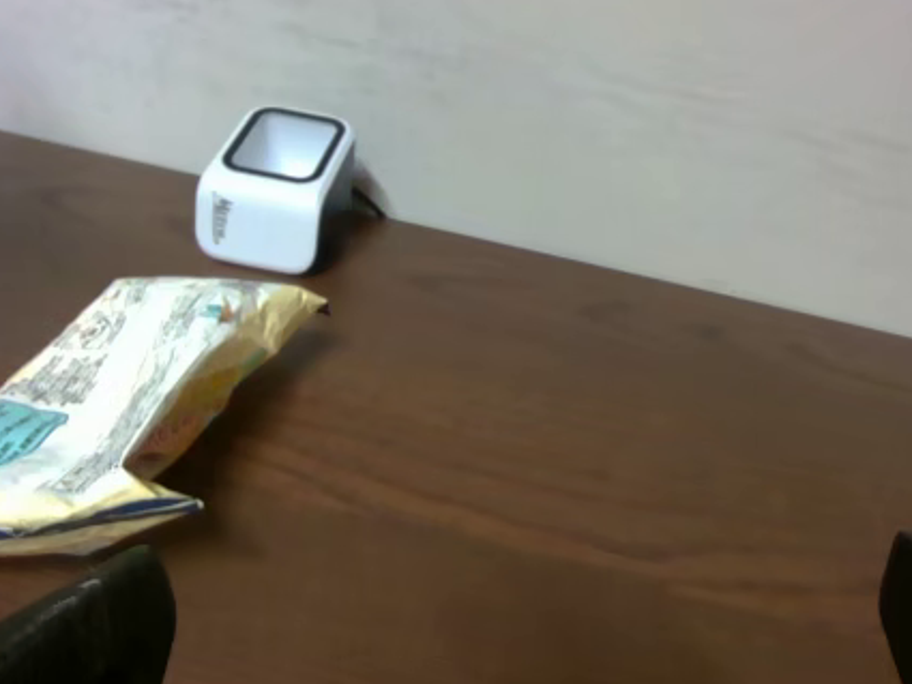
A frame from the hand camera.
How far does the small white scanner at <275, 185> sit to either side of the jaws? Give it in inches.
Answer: Probably 6.6 inches to the left.
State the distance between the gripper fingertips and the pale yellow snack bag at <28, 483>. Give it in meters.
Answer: It measures 0.232 meters.
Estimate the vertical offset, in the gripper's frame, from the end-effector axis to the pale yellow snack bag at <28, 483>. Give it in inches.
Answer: Shift 2.9 inches down.
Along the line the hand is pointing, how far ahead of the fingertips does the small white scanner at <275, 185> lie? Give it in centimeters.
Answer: Looks like 41.3 centimeters.
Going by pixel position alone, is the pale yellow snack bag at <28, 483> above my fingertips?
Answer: Yes.
